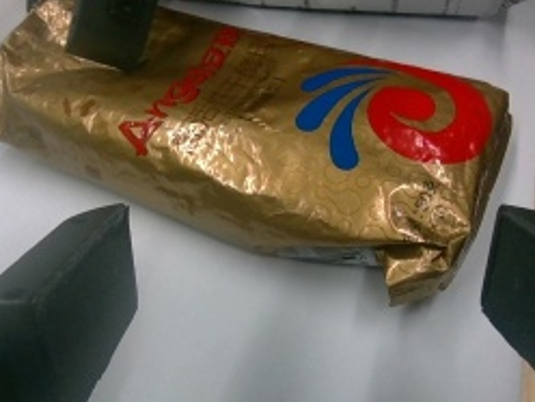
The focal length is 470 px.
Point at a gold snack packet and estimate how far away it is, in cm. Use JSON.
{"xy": [313, 150], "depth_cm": 13.7}
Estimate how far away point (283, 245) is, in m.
0.141
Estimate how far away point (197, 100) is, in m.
0.148
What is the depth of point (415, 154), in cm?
13.5
